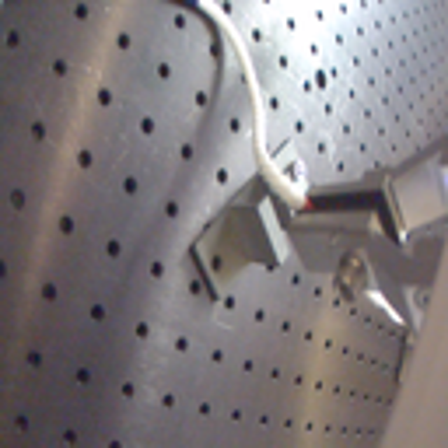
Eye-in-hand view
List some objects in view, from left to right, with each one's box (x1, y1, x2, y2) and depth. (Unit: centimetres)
1. metal bracket: [192, 140, 298, 298]; 19.7 cm
2. metal block: [231, 196, 287, 266]; 19.2 cm

